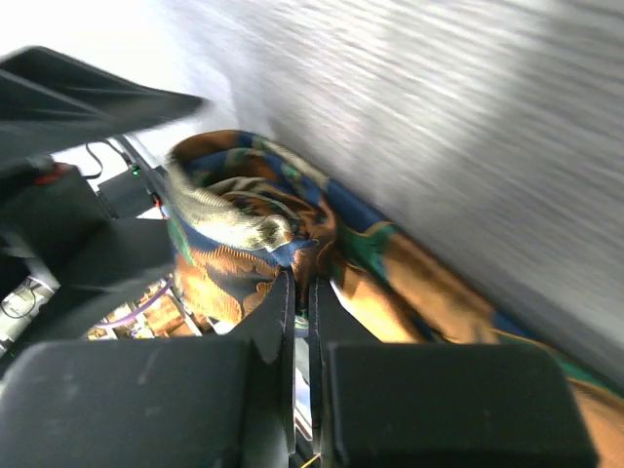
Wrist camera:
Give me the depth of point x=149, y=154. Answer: 18.1 inches
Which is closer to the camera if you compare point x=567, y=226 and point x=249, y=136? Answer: point x=567, y=226
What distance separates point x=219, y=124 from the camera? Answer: 8.3 inches
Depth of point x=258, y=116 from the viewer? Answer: 6.6 inches
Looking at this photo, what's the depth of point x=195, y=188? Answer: 5.5 inches
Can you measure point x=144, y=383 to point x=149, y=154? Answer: 18.8 inches
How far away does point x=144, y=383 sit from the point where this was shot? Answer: 1.3 inches
